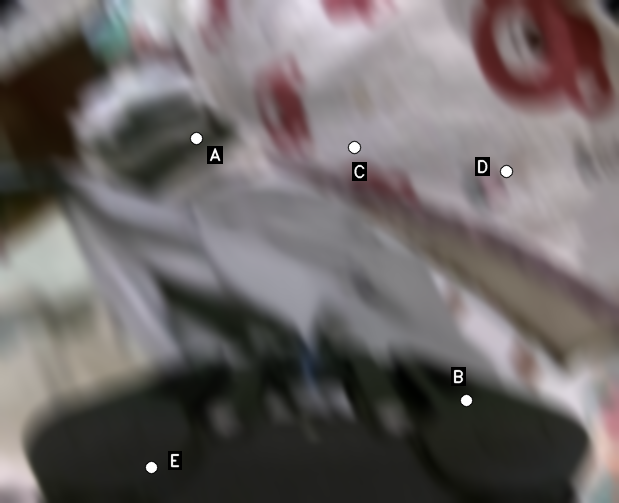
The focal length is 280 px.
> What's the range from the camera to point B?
About 0.057 m.
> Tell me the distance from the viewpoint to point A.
Approximately 0.611 m.
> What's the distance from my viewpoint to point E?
The camera is 0.036 m from point E.
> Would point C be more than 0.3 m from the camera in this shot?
Yep
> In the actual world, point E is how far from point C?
I'd say 0.624 m.
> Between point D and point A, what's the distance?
0.653 m or so.
